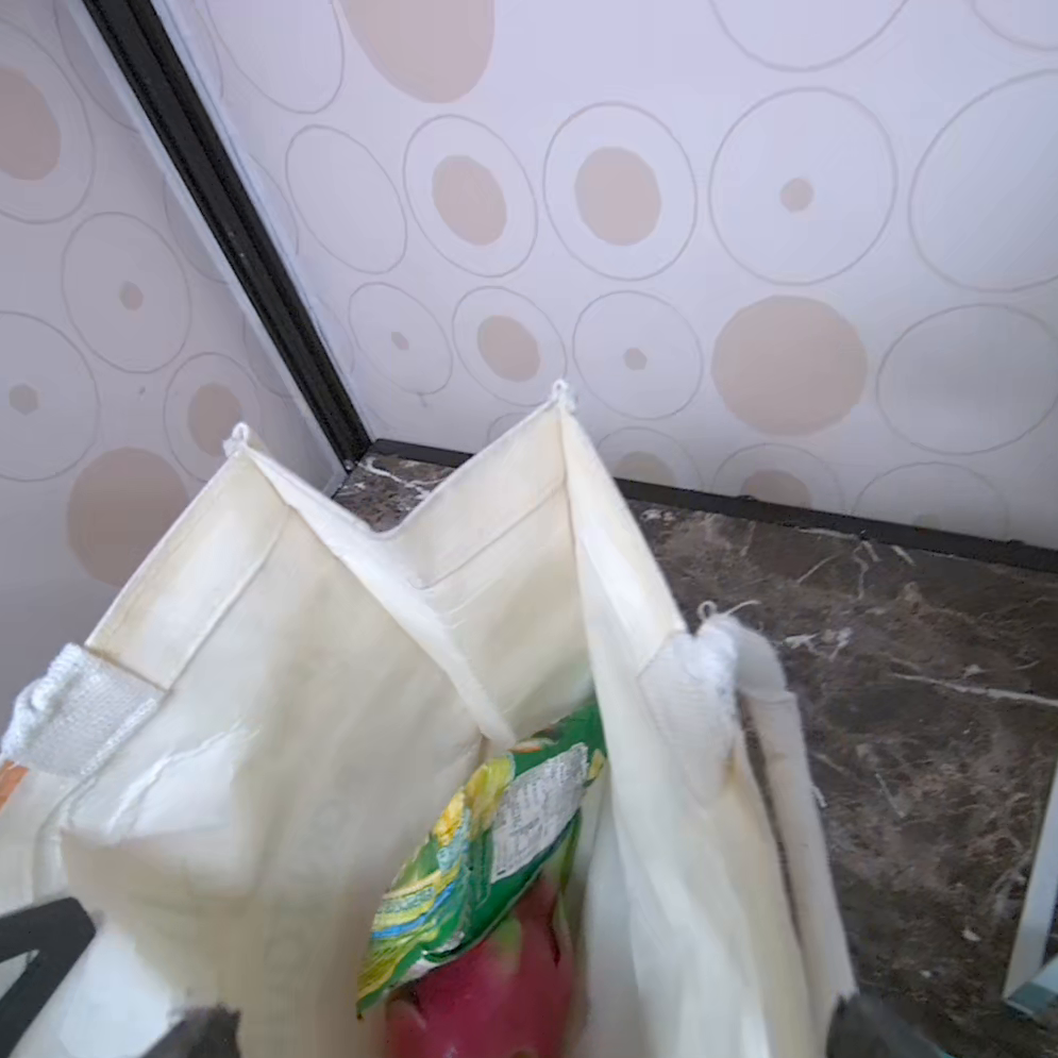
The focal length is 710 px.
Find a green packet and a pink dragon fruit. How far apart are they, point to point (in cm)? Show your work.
Green packet: at (504, 830), depth ≈ 33.4 cm
Pink dragon fruit: at (475, 1025), depth ≈ 31.6 cm
Difference across the image ≈ 7.7 cm
Depth difference = 33.4 - 31.6 = 1.8 cm
Total distance = √(difference across the image² + depth difference²) = √(7.7² + 1.8²) = 7.9 cm
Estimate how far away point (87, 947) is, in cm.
24.0
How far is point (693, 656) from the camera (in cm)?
17.6
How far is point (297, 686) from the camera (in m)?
0.300
